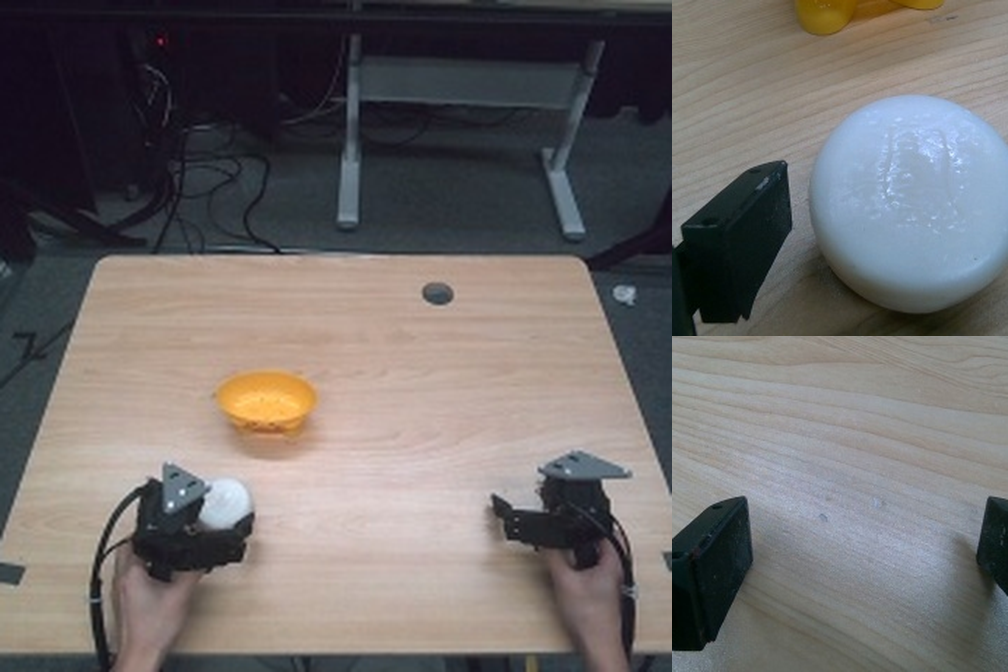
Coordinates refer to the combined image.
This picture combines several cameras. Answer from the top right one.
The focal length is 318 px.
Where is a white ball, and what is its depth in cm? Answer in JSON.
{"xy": [919, 200], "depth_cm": 8.7}
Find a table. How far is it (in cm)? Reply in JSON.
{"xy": [683, 95], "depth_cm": 14.6}
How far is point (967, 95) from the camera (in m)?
0.153
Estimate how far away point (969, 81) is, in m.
0.158
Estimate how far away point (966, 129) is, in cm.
9.8
